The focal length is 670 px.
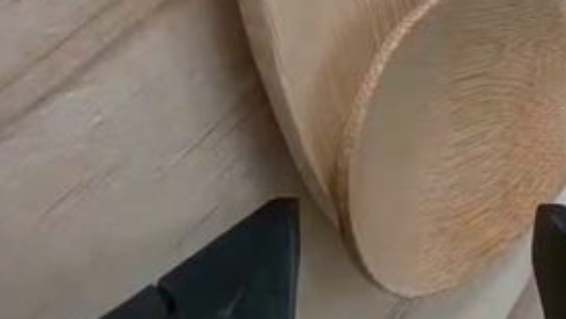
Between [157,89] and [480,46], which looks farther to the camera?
[480,46]

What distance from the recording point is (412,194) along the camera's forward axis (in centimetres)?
12.0

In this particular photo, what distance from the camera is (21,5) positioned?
0.076 m

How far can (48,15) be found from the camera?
0.078 meters

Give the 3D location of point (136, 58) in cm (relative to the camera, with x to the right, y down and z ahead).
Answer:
(-1.8, -1.3, 8.6)

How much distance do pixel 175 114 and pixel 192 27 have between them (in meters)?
0.012

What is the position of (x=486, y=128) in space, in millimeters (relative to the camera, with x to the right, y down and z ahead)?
(41, -6, 131)

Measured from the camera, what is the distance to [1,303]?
8.0 centimetres

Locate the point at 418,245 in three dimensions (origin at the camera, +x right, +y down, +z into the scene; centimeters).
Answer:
(2.5, 1.6, 12.3)

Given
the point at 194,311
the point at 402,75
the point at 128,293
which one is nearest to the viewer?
the point at 194,311

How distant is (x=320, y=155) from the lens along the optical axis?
4.10 inches

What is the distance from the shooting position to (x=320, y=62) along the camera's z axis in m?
0.102

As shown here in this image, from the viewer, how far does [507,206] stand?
0.139m

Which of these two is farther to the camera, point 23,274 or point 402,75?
point 402,75

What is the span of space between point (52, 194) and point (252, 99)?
0.102 feet

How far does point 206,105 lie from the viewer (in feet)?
0.310

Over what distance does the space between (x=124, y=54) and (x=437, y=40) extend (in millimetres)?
58

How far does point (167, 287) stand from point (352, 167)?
0.042m

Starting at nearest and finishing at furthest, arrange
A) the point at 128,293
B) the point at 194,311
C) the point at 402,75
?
the point at 194,311 < the point at 128,293 < the point at 402,75

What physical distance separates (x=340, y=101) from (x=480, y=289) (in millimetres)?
72

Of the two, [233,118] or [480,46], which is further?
[480,46]

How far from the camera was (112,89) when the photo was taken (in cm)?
8.5
